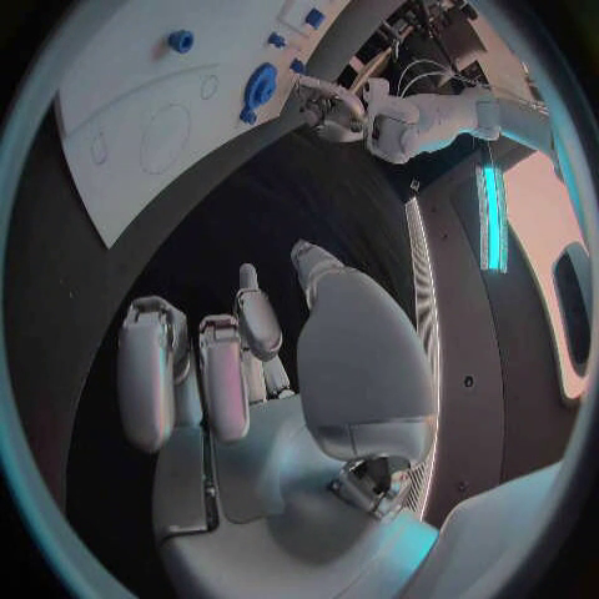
From the lens, the spot at pixel (167, 224) is about 21.0 cm away.
The camera is separated from the spot at pixel (169, 144) by 11.4 cm.
Measured from the camera, the closer of the spot at pixel (165, 169) and the spot at pixel (184, 177) is the spot at pixel (165, 169).
The camera depth at the spot at pixel (181, 162) is 15.1 cm.
From where the picture was taken, the spot at pixel (164, 154) is about 11.6 cm away.
The camera sees the spot at pixel (192, 196) at a depth of 23.9 cm.
Between the spot at pixel (181, 162) and the spot at pixel (164, 154), the distance is 3.8 cm.
